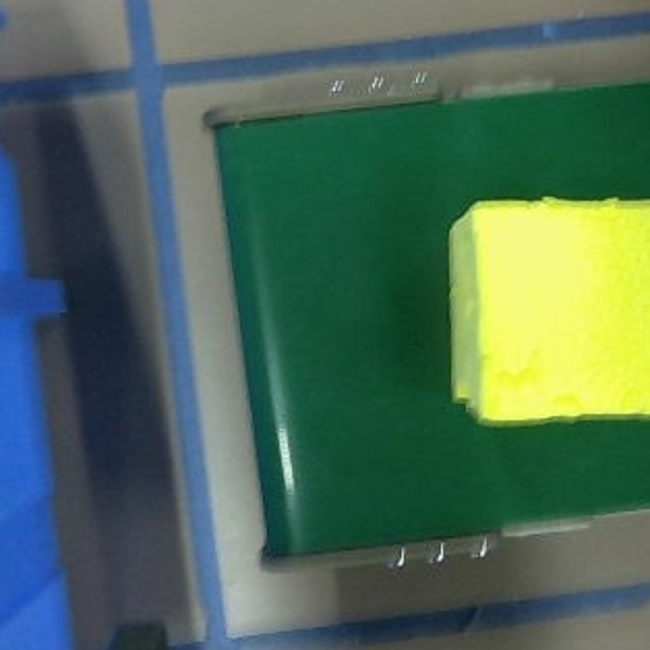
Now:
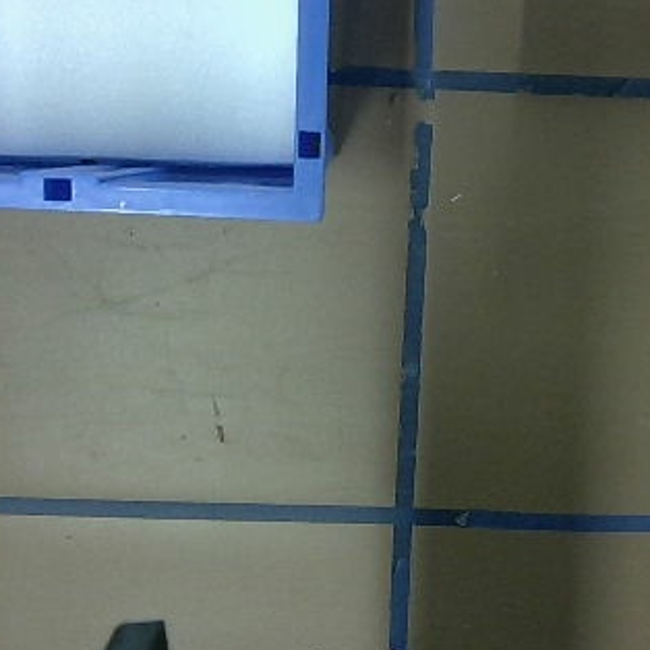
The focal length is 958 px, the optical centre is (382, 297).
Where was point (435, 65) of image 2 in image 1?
[231, 632]
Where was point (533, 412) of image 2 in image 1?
out of view
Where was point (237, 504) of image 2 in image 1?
out of view
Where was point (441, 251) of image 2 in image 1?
out of view
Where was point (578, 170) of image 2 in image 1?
out of view
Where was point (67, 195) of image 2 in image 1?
out of view
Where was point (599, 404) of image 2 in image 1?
out of view
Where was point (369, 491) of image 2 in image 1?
out of view
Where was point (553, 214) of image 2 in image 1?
out of view
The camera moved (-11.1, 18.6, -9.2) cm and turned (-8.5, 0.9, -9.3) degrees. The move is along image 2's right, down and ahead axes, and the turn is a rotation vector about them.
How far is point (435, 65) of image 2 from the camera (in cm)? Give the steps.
Match in image 1: (231, 632)
Lens distortion: small
Corrected for the turn = (231, 632) rotated by (8.5, -0.9, 9.3) degrees = (182, 452)
Parallax in y = 452 - 65 = 387 px
Pixels from centre = 452 - 297 = 155 px
Depth = (focal length * move down - pixels from centre * move ahead) / parallax = (958 * 18.6 - 155 * (-9.2)) / 387 = (17818.8 - (-1426)) / 387 = 19244.8 / 387 = 49.7 cm
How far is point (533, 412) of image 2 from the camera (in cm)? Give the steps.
Match in image 1: out of view, so can't triangulate
Estimated depth ~ 52.9 cm
